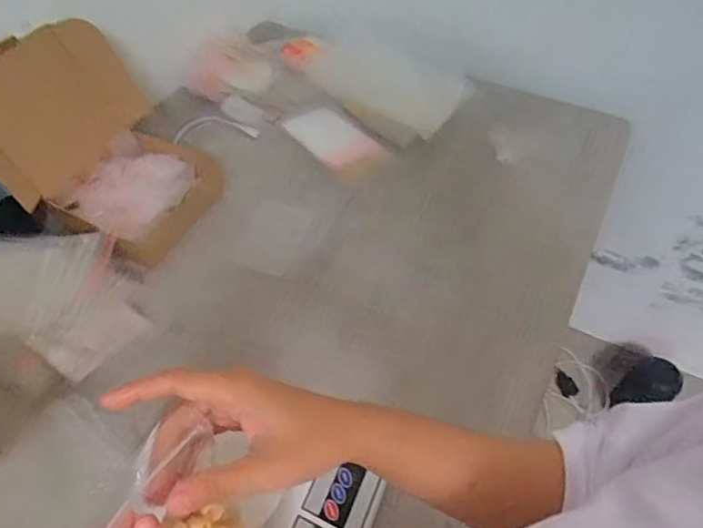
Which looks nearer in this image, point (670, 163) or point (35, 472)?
point (35, 472)

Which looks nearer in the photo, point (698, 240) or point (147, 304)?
point (147, 304)

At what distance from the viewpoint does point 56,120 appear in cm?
68.7

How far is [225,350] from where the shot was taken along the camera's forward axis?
63.0cm

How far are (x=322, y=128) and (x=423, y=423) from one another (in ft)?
1.95

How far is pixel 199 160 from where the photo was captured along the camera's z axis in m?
0.75

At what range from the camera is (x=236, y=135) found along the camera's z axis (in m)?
0.83

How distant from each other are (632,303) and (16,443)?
4.276ft

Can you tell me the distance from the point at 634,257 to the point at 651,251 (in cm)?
3.6

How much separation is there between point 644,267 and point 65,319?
120.4 cm

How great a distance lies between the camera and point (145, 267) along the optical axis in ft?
2.07

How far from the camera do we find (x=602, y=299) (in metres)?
1.36

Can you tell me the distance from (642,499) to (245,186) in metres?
0.62

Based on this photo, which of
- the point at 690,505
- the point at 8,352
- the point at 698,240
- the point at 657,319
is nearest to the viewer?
the point at 690,505

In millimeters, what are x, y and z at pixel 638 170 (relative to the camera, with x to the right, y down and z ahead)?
(551, -180, 1081)

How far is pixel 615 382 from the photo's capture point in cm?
147.1

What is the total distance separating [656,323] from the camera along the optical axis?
135.3 cm

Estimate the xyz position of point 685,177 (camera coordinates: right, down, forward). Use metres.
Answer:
(0.633, -0.166, 1.075)

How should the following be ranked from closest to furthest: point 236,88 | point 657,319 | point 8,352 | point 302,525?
point 302,525, point 8,352, point 236,88, point 657,319

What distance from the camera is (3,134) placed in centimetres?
62.8

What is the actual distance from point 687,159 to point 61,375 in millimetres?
1087

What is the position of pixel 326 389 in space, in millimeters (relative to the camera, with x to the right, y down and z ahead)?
(-32, 150, 646)

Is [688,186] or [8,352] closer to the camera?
[8,352]
